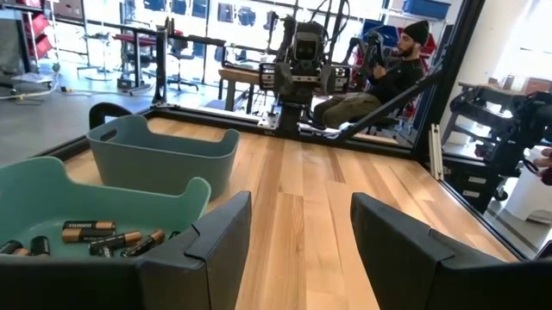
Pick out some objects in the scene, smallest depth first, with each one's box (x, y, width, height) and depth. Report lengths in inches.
- battery: [30, 236, 20, 20], 10.7 in
- battery: [97, 246, 17, 11], 11.0 in
- battery: [62, 228, 53, 15], 11.6 in
- battery: [89, 231, 52, 24], 11.7 in
- light green plastic bin: [0, 157, 210, 100], 11.9 in
- battery: [121, 230, 44, 27], 12.2 in
- battery: [63, 220, 53, 10], 12.3 in
- light green plastic bin: [87, 115, 153, 85], 14.5 in
- white trash can: [505, 146, 47, 78], 79.8 in
- red storage bin: [23, 14, 26, 23], 128.5 in
- office chair: [167, 39, 31, 52], 132.5 in
- red storage bin: [28, 34, 25, 25], 132.9 in

